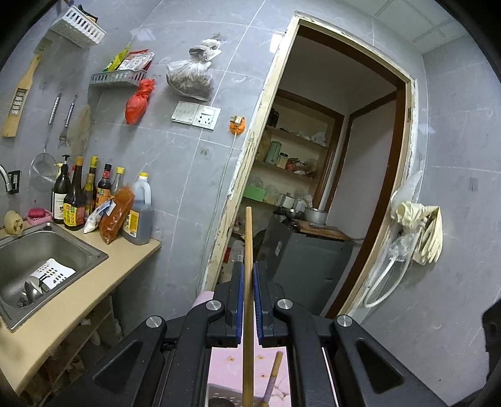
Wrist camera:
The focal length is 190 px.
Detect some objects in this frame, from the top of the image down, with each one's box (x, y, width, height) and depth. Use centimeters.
red plastic bag: [125, 79, 30, 46], 52.3 cm
clear plastic jug: [122, 173, 31, 72], 59.1 cm
brown plastic bag: [99, 186, 36, 58], 53.6 cm
metal pot: [273, 207, 29, 13], 142.0 cm
metal pot: [304, 208, 24, 17], 136.5 cm

